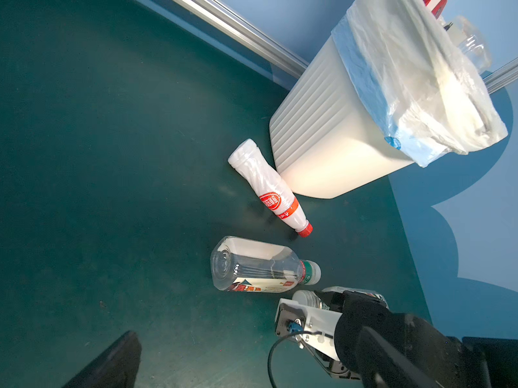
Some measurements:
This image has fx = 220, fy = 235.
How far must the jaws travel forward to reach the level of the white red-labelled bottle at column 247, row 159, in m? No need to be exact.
Still 0.29 m.
